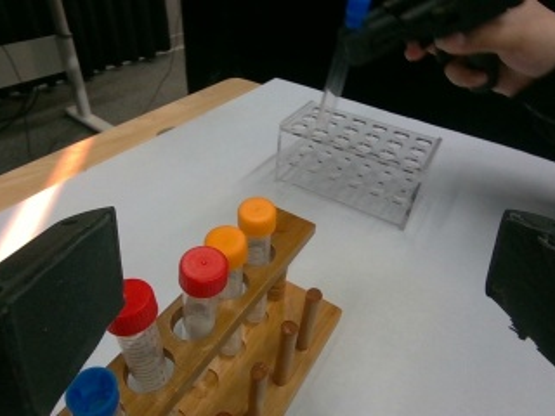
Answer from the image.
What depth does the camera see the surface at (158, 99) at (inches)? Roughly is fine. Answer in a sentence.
The surface at (158, 99) has a depth from the camera of 80 inches.
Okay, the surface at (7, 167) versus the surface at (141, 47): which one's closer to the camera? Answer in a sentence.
For the surface at (7, 167) versus the surface at (141, 47), closer to the camera is the surface at (7, 167).
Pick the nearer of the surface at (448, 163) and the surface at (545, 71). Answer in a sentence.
Between the surface at (448, 163) and the surface at (545, 71), the one closer to the camera is the surface at (545, 71).
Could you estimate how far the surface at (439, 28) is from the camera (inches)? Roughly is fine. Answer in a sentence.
The scene depth at the surface at (439, 28) is 11 inches.
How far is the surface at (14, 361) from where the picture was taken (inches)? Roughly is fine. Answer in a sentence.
Along the camera's viewing axis, the surface at (14, 361) is 2 inches out.
